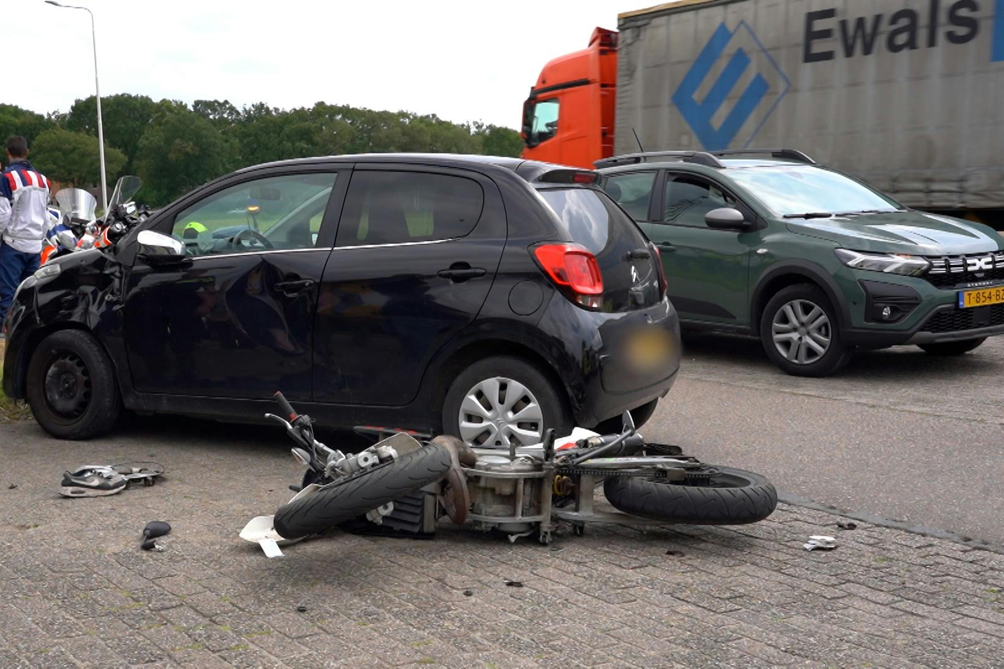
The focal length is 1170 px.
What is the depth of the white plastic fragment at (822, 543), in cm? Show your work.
Endpoints: (803, 545), (838, 543)
True size ≈ 14.2 cm
Size in the image = sqrt((838 - 803)^2 + (545 - 543)^2) = 35 px
Depth = focal length * true size / size in the image = 1170 * 14.2 / 35 = 474.7 cm
